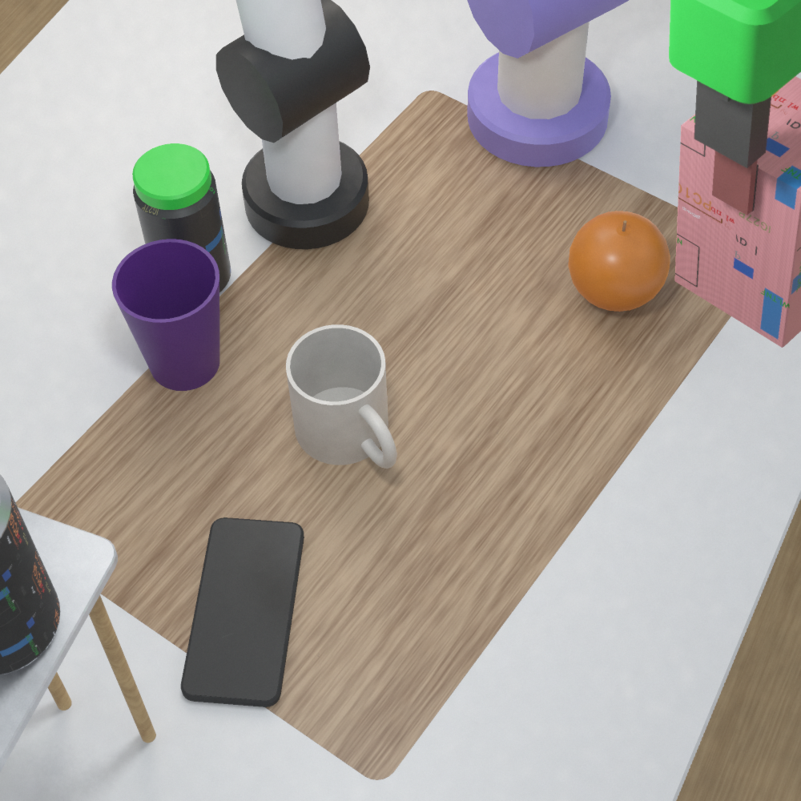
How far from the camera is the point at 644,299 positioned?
45.92 inches

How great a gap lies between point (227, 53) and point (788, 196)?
519 millimetres

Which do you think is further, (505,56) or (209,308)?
(505,56)

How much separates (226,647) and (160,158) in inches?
14.69

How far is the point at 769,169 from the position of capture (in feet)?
2.435

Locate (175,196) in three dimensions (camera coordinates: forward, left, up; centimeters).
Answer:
(110.8, 16.8, 15.2)

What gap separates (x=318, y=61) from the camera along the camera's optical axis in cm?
111.2

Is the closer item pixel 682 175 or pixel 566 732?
pixel 682 175

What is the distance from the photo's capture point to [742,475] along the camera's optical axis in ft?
3.644

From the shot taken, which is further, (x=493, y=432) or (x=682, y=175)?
(x=493, y=432)

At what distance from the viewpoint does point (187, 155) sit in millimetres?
1131

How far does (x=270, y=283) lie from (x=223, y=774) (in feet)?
1.374

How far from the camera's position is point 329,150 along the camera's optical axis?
3.915ft

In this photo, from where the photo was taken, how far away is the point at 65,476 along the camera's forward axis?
1.122 m

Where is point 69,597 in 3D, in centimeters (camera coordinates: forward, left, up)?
(81.7, 18.2, -10.8)

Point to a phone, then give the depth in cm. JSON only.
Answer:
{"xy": [243, 613], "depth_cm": 104.5}

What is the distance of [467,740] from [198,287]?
40.1 centimetres

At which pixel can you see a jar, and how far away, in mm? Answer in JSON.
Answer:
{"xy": [180, 201], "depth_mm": 1112}

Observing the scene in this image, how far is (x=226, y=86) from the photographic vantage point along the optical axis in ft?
3.772
